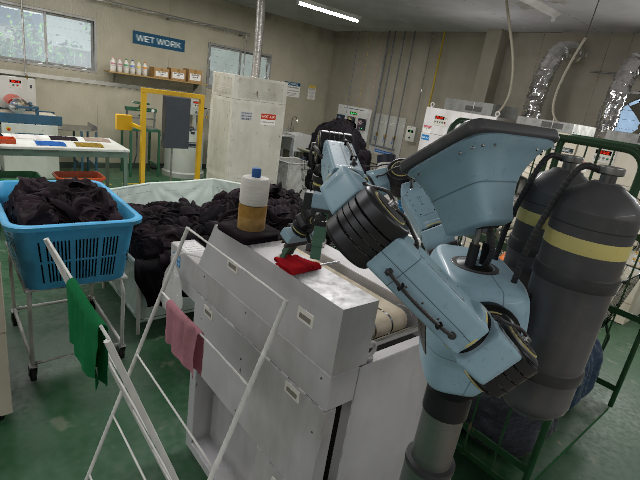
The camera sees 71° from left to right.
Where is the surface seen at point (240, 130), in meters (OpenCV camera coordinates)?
(-1.065, -1.466, 5.964)

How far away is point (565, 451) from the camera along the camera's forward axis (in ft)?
7.932

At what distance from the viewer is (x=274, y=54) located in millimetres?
9095

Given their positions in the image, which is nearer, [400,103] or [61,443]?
[61,443]

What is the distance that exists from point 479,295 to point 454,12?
646.5 cm

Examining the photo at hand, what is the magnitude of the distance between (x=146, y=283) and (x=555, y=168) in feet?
8.844

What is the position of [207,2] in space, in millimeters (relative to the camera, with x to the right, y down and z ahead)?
(-2002, -4225, 7924)

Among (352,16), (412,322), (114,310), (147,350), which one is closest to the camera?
(412,322)

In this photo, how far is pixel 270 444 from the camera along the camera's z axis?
5.237 feet

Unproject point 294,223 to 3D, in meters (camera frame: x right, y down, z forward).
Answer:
(-0.080, -0.052, 1.392)

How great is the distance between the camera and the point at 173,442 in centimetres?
229.0

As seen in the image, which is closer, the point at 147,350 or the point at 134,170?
the point at 147,350

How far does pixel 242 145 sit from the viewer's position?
6059mm

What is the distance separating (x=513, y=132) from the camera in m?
0.818

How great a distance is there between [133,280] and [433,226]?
2595mm

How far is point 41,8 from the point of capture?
647.2 centimetres

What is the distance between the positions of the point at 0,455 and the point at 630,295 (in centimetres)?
518.9

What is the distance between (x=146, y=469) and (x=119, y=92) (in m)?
6.959

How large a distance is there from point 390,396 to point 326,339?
1.429ft

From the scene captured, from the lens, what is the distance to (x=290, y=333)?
143.2cm

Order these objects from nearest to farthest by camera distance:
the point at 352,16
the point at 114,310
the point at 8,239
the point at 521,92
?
1. the point at 8,239
2. the point at 114,310
3. the point at 521,92
4. the point at 352,16

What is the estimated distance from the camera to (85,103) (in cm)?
724.5

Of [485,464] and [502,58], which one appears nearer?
[485,464]
